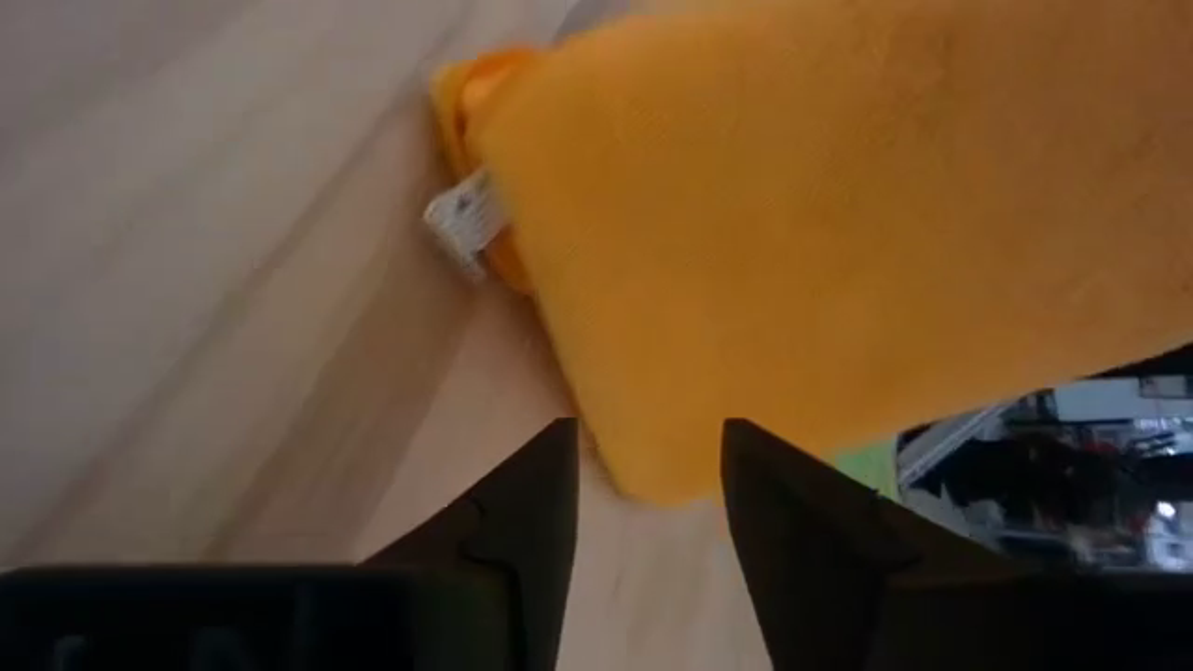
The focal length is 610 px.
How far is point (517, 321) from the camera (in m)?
0.183
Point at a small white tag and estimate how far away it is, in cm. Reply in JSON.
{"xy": [466, 220], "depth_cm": 15.6}
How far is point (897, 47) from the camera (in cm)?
13.2
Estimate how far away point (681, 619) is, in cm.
24.1
